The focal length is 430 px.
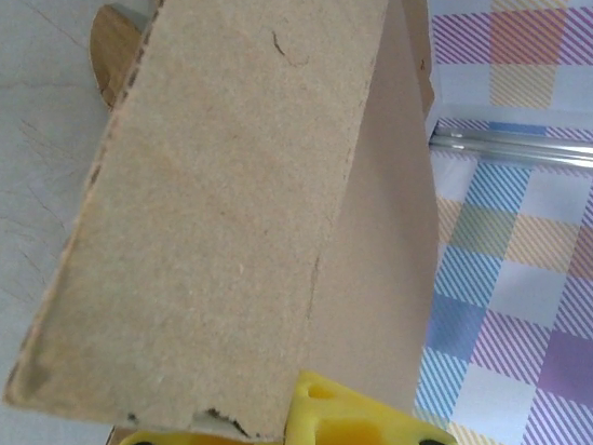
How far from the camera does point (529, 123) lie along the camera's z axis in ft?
2.347

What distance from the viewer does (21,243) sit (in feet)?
0.682

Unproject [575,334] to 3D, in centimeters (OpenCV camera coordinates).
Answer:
(39.1, 15.7, 59.8)

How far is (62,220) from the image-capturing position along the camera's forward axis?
0.224 metres

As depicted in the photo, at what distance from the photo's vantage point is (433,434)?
64 millimetres

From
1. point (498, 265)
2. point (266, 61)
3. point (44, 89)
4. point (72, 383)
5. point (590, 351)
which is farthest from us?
point (498, 265)

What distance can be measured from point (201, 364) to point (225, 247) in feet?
0.057

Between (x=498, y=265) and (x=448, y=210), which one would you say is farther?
(x=448, y=210)

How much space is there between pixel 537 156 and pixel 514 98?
0.110 meters

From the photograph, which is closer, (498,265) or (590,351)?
(590,351)

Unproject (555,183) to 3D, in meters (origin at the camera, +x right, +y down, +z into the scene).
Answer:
(0.430, -0.065, 0.715)

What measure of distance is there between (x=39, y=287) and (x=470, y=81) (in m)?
0.679

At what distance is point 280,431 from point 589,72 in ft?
2.323

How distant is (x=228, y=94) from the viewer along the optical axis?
0.065 metres

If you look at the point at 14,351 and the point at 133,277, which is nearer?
the point at 133,277

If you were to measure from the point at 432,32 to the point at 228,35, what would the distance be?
0.663 meters

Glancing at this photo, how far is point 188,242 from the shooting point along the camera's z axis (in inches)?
2.30

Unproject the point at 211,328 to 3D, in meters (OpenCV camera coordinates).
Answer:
(-0.012, 0.016, 0.061)

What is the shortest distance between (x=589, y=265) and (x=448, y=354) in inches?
9.68

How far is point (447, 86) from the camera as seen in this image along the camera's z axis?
71.9cm

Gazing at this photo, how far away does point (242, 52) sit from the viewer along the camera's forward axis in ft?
0.222

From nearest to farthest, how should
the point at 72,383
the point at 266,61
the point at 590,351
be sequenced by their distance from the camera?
the point at 72,383
the point at 266,61
the point at 590,351

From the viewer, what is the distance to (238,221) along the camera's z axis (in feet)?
0.218
